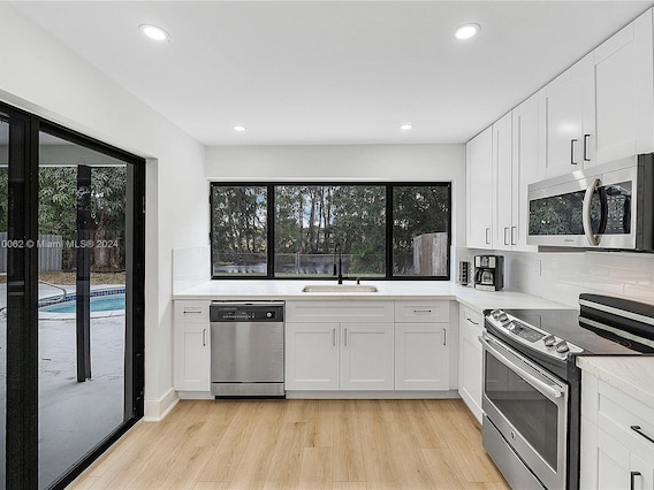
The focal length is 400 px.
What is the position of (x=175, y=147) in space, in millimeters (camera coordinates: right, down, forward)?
(-1247, -803, 3322)

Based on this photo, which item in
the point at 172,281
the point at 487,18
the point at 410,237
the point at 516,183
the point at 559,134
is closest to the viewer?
the point at 487,18

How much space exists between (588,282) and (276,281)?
2.82 metres

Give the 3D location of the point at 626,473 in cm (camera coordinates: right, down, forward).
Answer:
(101, 77, 130)

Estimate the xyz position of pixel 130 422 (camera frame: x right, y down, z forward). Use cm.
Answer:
(-142, 129, 292)

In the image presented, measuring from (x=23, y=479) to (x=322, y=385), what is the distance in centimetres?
196

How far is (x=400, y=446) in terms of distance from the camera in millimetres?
2591

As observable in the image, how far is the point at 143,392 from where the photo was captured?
3061 mm

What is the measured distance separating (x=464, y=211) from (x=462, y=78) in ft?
6.01

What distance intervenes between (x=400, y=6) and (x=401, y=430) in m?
2.60

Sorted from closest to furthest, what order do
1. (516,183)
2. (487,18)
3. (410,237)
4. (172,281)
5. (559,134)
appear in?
(487,18) → (559,134) → (516,183) → (172,281) → (410,237)

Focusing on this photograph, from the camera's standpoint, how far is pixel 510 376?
6.90 ft

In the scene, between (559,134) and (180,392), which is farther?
(180,392)

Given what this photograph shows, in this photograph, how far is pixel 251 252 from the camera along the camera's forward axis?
4290mm

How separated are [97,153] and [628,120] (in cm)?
287

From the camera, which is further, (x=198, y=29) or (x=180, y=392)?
(x=180, y=392)

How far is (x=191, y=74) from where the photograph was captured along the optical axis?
229 cm

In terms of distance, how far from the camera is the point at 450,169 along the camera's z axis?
3.91 m

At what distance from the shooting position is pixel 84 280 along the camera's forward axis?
243cm

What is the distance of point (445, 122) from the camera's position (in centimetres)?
316

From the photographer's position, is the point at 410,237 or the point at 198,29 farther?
the point at 410,237

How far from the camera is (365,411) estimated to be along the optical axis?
313 centimetres

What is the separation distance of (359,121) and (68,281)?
7.37ft
